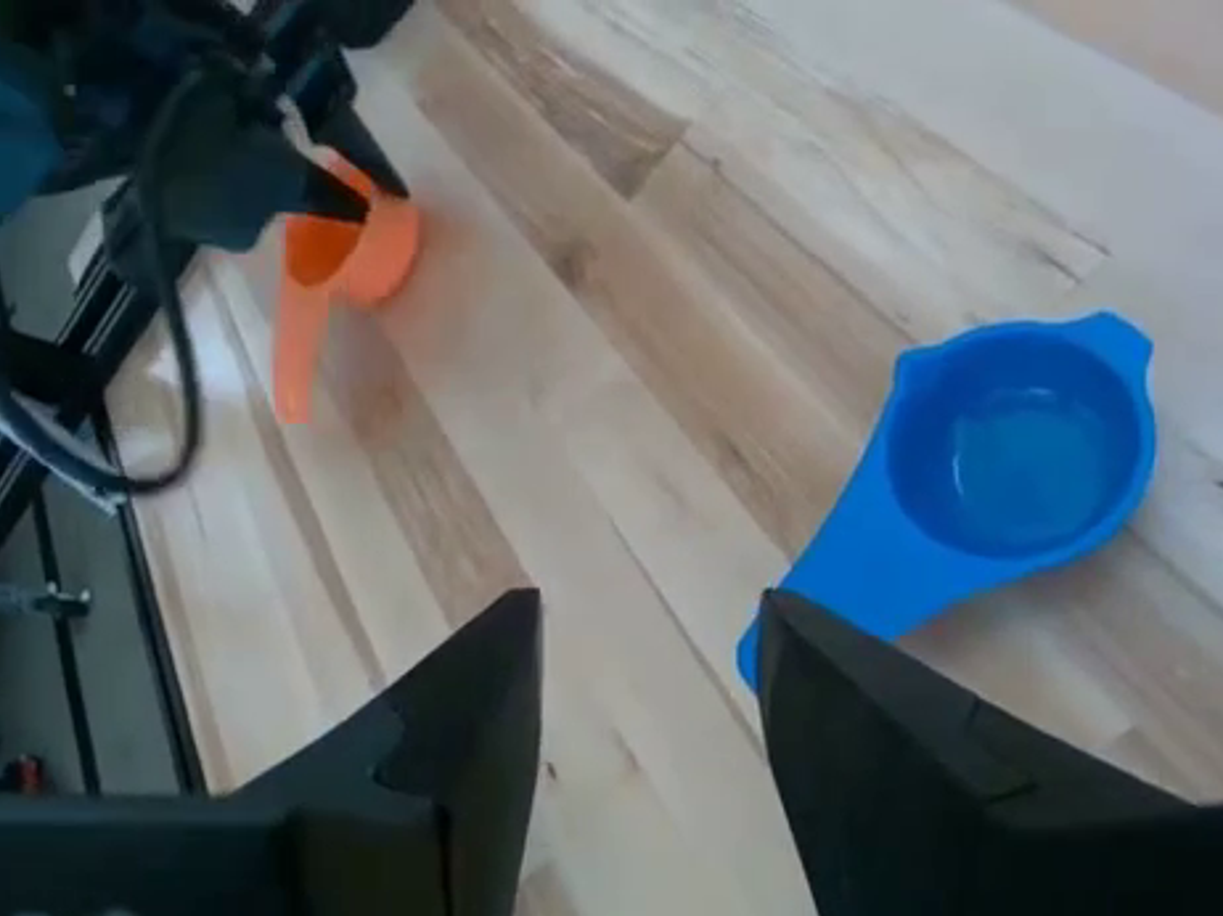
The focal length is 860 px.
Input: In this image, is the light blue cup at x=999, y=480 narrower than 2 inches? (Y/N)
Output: N
